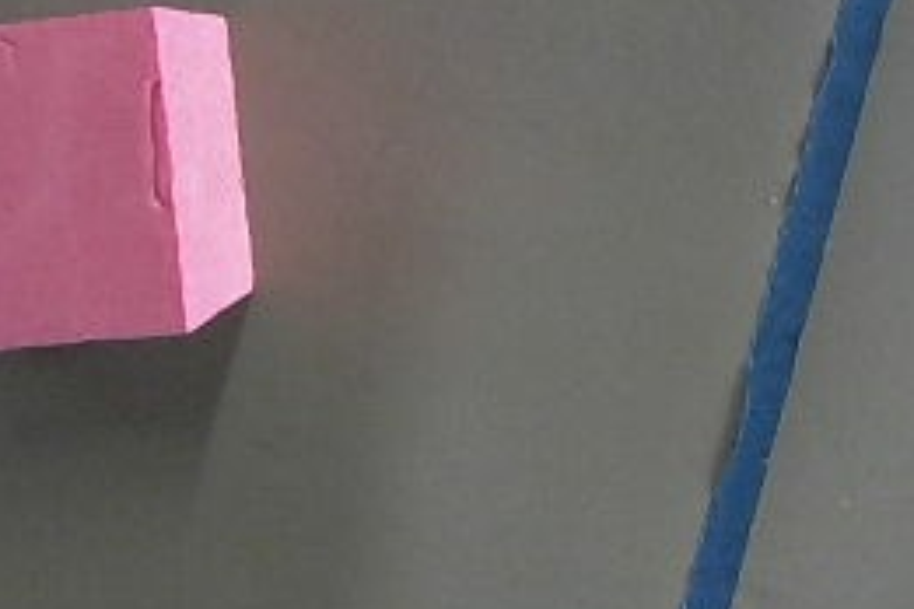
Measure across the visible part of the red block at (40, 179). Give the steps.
Real span: about 5.8 cm
Opposite edges: (25, 21), (57, 341)
Span in pixels = sqrt((57 - 25)^2 + (341 - 21)^2) = 322 px
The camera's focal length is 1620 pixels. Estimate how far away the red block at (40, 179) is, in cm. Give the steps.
Distance = focal length * real span / span in pixels = 1620 * 5.8 / 322 = 29.2 cm
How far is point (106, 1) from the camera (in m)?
0.358
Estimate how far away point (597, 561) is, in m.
0.358
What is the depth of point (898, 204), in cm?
35.4
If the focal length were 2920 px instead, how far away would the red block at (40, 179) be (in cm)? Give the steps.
Distance = focal length * real span / span in pixels = 2920 * 5.8 / 322 = 52.6 cm
